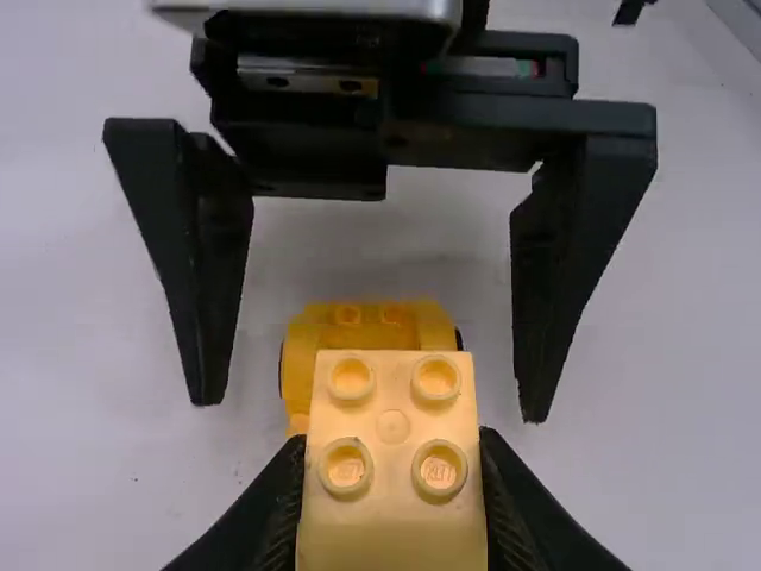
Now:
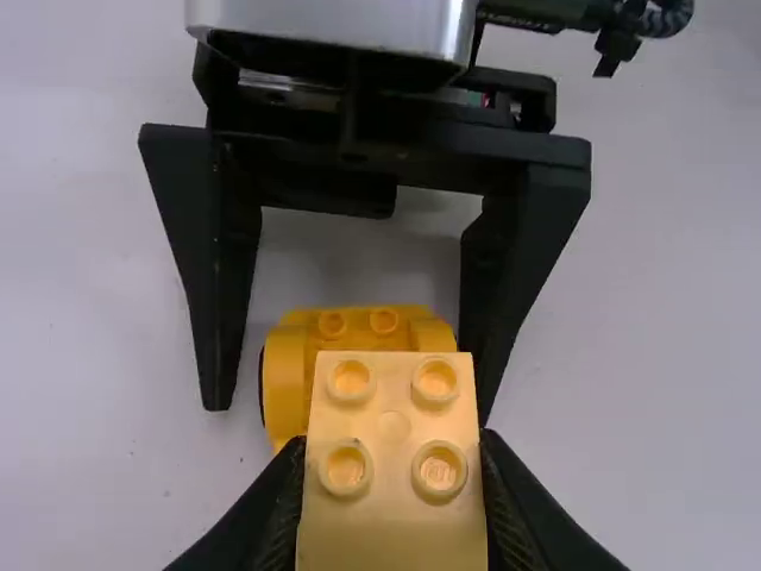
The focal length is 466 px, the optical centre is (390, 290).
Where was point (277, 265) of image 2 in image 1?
[255, 294]
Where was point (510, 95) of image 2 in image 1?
moved
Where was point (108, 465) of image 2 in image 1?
[117, 496]
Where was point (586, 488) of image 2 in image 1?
[560, 460]
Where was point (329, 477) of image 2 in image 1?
moved
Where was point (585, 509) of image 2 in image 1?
[560, 479]
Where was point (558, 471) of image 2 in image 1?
[532, 448]
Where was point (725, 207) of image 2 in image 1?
[669, 183]
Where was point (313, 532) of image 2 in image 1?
moved
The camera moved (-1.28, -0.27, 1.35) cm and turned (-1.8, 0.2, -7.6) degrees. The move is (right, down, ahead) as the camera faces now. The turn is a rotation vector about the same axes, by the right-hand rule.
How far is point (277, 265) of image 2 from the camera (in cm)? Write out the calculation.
Match in image 1: (255, 294)
Lens distortion: small
Corrected for the turn = (255, 294) rotated by (1.8, -0.2, 7.6) degrees = (255, 261)
Shift in x = 255 − 277 = -22 px
Pixels from centre = 255 − 390 = -135 px
Depth = (focal length × move right − pixels from centre × move ahead) / shift = (466 × (-1.28) − (-135) × 1.35) / (-22) = (-596.48 − (-182.25)) / (-22) = -414.23 / (-22) = 18.8 cm
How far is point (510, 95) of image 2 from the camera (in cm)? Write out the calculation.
Match in image 1: it moved, so can't triangulate
Depth ≈ 12.8 cm
